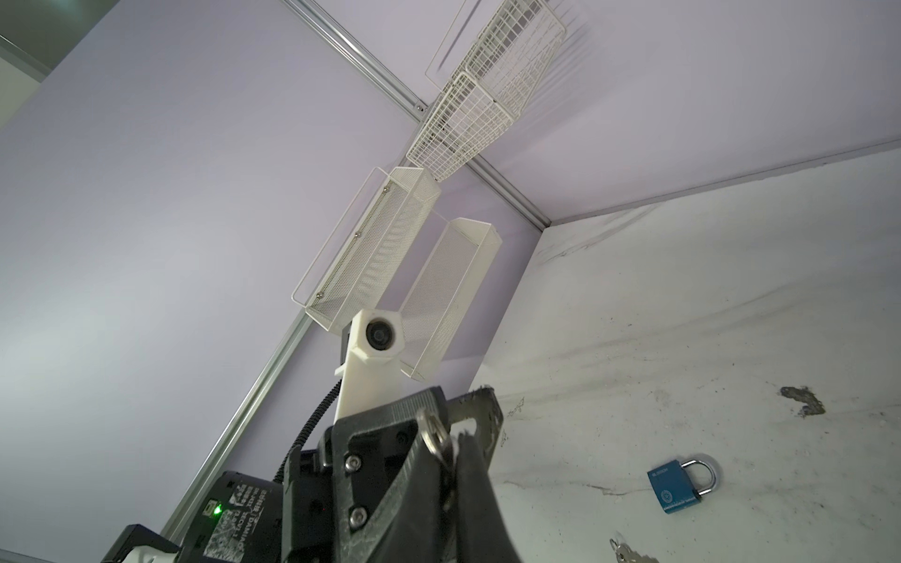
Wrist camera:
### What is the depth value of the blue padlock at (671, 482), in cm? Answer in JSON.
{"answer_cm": 32.7}

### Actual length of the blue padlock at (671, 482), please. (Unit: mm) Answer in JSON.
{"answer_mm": 60}

